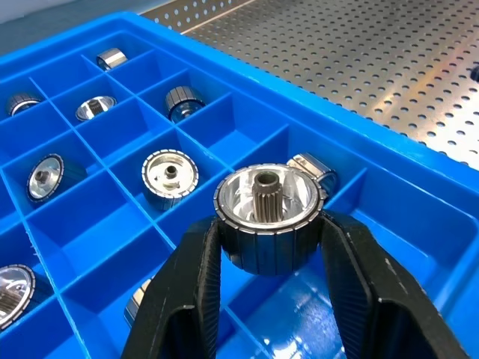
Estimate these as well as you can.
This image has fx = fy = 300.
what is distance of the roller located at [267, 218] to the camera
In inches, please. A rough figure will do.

4 inches.

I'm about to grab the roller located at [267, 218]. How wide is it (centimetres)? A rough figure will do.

Close to 3 centimetres.

